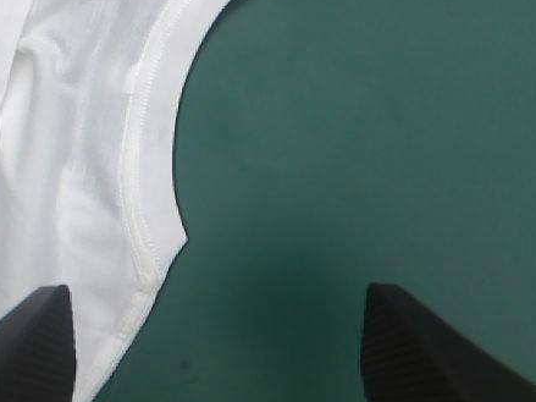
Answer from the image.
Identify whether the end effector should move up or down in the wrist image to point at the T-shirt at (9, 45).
For pointing at the T-shirt at (9, 45), the required shift in the wrist image is up.

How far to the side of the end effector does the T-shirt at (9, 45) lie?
I need to move sideways to line up with the T-shirt at (9, 45), and the move is 4.1 in to the left.

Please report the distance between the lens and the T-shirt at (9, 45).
The camera sees the T-shirt at (9, 45) at a depth of 12.4 in.

